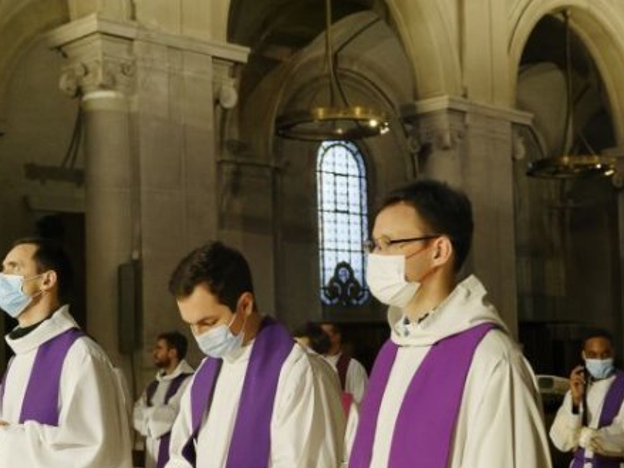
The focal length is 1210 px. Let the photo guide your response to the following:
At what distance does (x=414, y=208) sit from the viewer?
2.98 meters

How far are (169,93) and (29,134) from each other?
18.7ft

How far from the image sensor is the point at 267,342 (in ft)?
12.5

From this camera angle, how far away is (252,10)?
1859 cm

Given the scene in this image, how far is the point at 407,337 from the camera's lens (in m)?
3.01

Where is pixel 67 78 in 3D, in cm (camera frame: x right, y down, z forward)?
(-224, -141, 1119)

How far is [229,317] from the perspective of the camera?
384cm

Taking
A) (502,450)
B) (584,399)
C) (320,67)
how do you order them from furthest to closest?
(320,67) > (584,399) > (502,450)

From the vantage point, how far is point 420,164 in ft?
48.3

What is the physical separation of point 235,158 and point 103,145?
27.1 ft

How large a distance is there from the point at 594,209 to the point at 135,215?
51.6ft

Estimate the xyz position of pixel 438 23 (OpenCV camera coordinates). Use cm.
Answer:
(151, -249, 1457)

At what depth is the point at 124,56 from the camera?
11.0 m

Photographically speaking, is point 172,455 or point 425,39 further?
point 425,39

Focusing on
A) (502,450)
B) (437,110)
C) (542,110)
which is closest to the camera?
(502,450)

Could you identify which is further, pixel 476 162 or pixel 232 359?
pixel 476 162

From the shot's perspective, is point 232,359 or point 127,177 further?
point 127,177

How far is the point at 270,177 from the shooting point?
64.3 ft

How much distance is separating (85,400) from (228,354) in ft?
1.69

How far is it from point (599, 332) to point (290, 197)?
1298 centimetres

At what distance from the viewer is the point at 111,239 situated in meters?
11.0

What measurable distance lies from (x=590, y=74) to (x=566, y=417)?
55.8ft

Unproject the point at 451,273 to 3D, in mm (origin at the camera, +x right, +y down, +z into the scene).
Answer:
(348, 101, 3017)
